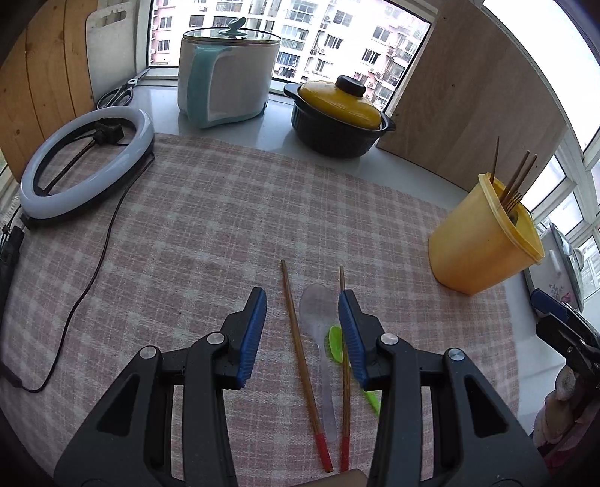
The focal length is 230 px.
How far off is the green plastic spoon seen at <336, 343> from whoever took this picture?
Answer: 20 centimetres
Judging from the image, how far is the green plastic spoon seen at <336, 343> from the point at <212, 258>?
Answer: 14 centimetres
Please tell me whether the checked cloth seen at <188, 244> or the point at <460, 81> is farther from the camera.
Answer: The point at <460, 81>
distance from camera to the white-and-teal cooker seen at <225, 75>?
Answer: 25 centimetres
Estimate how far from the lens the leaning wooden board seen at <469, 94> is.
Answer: 31 centimetres
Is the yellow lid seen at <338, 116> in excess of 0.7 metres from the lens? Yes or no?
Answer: No
